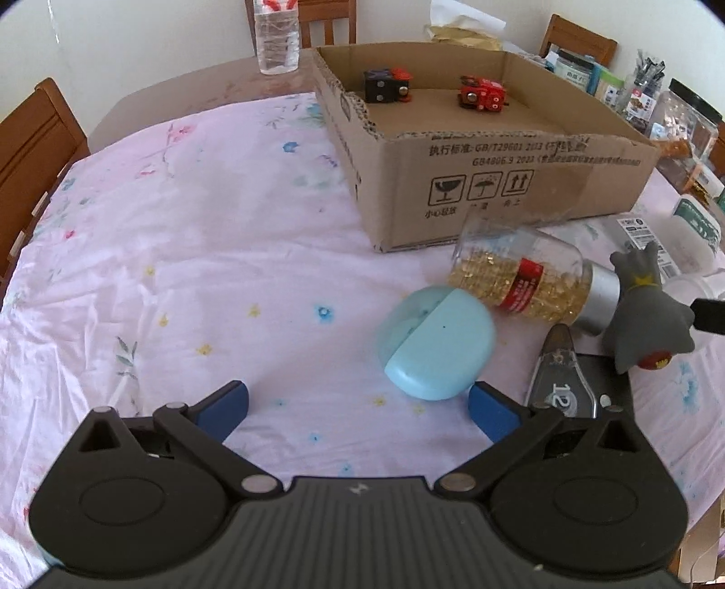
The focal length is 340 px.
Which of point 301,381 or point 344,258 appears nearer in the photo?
point 301,381

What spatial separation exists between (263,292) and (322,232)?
5.5 centimetres

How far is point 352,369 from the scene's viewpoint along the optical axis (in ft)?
0.513

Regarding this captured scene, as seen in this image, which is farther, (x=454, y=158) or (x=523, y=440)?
(x=454, y=158)

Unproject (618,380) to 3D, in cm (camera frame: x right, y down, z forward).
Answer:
(14.1, 4.1, 13.9)

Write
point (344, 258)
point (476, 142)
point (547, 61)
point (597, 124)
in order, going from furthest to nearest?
point (547, 61), point (597, 124), point (344, 258), point (476, 142)

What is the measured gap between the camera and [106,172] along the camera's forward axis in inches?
10.40

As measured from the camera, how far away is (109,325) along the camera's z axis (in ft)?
0.533

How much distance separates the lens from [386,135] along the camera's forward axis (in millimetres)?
135

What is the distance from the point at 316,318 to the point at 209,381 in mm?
63

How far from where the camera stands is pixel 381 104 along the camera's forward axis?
0.969 ft

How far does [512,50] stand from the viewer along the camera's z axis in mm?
938

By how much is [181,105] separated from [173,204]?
0.270 m

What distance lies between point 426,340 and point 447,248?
0.080 meters

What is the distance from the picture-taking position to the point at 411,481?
0.060m

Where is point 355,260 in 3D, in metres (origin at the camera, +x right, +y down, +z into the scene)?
(-0.002, -0.025, 0.192)

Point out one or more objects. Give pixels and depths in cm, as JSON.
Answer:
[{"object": "tape dispenser", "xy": [559, 376], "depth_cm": 13.6}, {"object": "capsule bottle", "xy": [530, 281], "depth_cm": 14.3}, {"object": "red toy", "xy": [482, 92], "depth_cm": 27.6}, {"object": "light-blue case", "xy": [437, 344], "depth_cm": 14.0}, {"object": "open cardboard box", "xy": [498, 181], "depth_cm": 16.6}, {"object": "grey rubber toy", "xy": [648, 312], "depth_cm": 12.4}]

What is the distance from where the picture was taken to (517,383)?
0.150m
